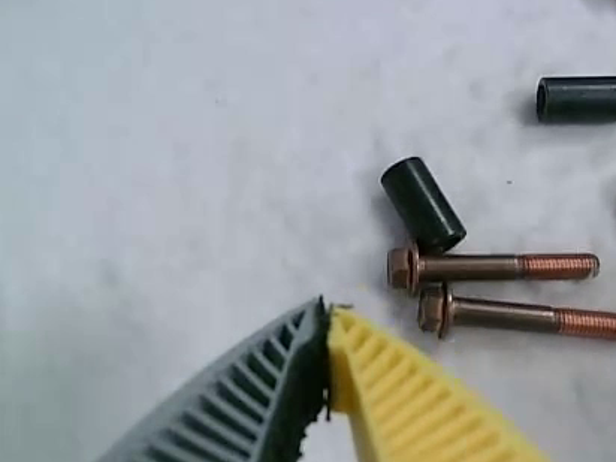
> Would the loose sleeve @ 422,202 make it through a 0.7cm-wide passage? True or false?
False.
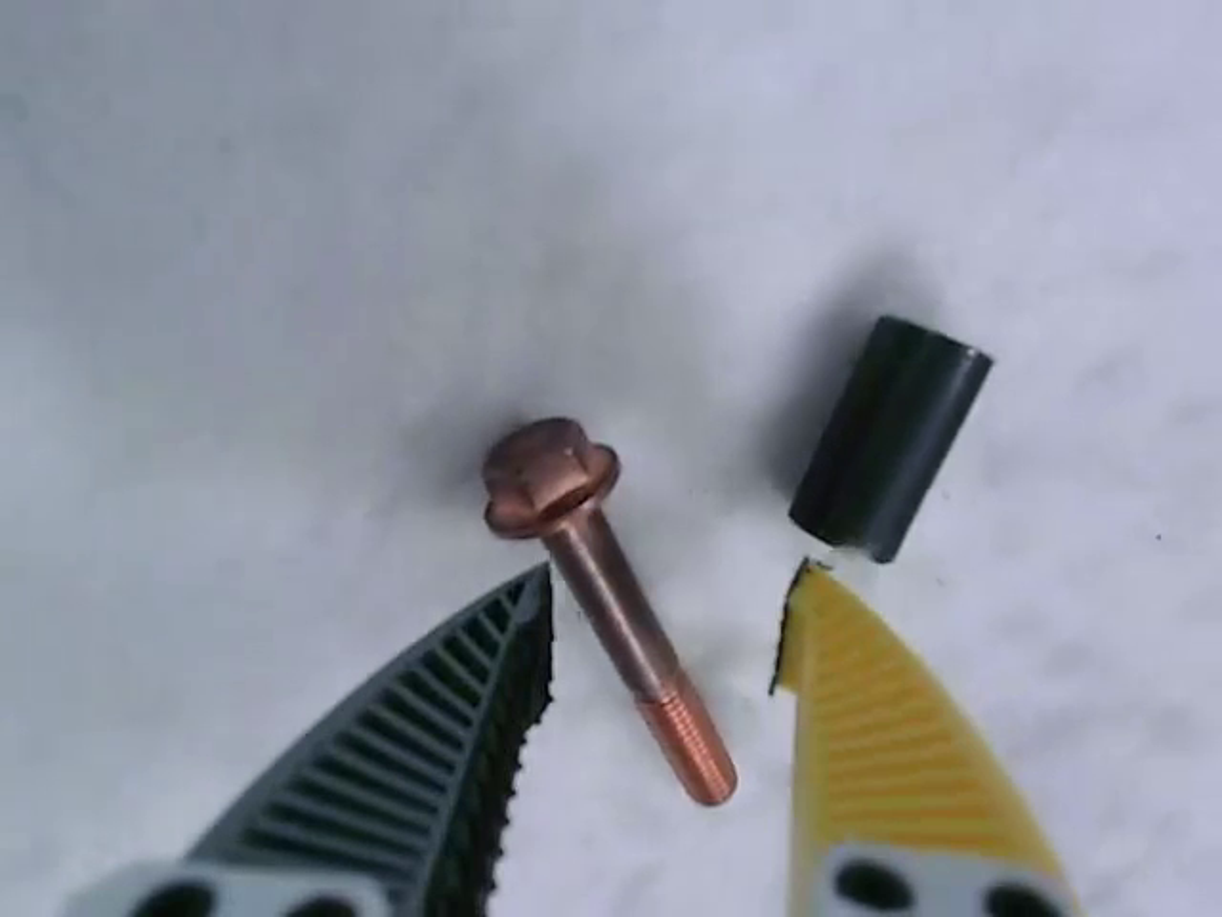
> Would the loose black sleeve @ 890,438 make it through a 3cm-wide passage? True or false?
True.
